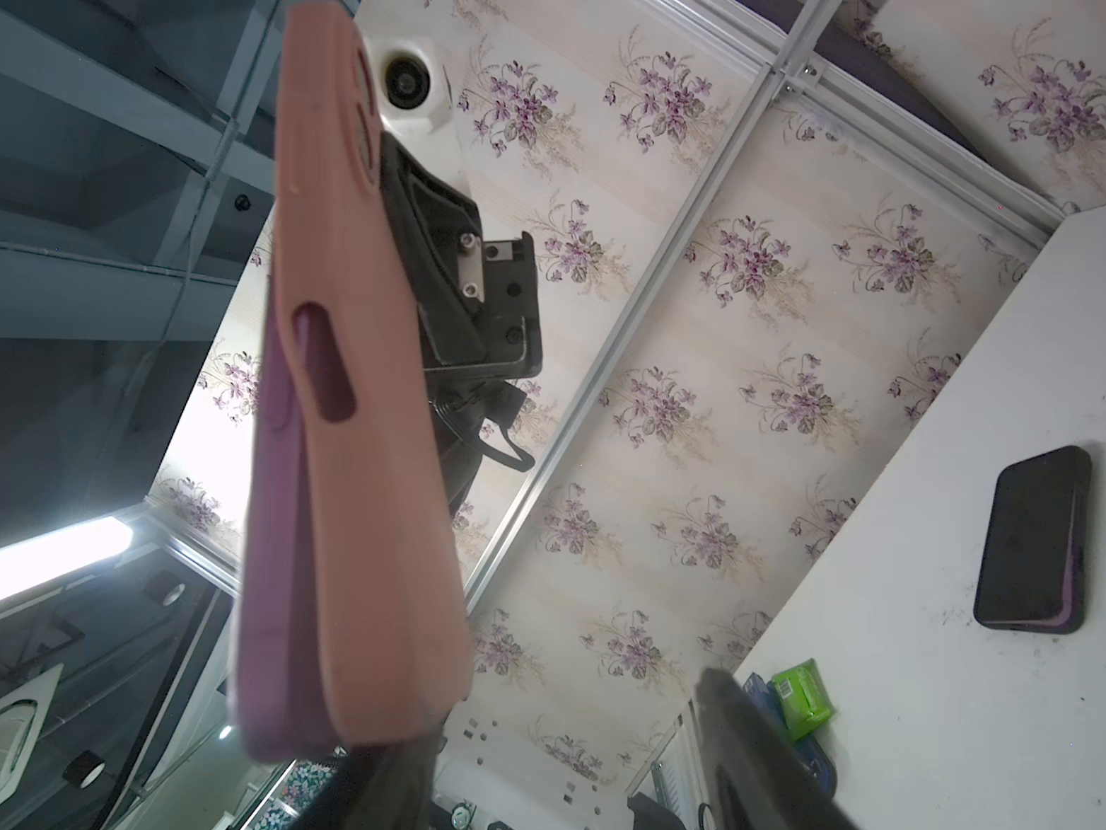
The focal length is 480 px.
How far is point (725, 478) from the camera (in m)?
0.717
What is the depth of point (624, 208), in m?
0.680
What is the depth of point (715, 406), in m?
0.706
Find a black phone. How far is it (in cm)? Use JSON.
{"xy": [1037, 526], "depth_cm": 38.9}
